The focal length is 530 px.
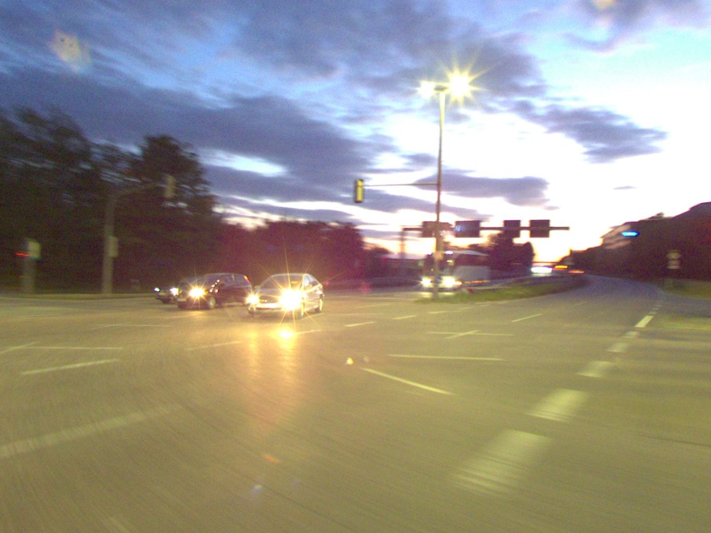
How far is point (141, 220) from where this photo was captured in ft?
152

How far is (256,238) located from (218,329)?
130 ft

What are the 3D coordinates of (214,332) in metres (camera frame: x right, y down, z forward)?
(-3.65, 1.65, 13.88)

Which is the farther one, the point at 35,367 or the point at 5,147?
the point at 5,147

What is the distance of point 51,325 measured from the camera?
50.6 feet

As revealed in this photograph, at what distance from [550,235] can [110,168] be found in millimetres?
48088

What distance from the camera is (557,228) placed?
6257cm

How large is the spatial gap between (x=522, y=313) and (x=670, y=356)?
37.4 ft

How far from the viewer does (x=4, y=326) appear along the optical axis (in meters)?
15.1

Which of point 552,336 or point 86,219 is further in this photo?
point 86,219

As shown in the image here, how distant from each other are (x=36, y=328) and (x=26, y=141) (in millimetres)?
33089

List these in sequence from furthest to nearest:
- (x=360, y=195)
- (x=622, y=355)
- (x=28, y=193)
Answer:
(x=28, y=193) → (x=360, y=195) → (x=622, y=355)

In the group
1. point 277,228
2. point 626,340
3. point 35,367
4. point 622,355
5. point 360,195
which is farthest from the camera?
point 277,228

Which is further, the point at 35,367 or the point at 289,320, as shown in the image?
the point at 289,320

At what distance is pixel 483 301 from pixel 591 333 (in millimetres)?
15810

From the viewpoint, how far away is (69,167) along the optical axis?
135 feet

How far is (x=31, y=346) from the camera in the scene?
11.1 meters

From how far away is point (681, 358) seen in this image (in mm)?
9439

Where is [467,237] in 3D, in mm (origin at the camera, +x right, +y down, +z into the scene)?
(14534, -3707, 68726)

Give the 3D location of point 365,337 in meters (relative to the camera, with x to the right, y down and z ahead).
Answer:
(0.24, 1.68, 12.89)

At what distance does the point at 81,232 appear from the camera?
4130cm

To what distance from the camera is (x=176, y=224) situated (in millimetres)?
46222

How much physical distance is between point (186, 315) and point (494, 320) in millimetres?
10898
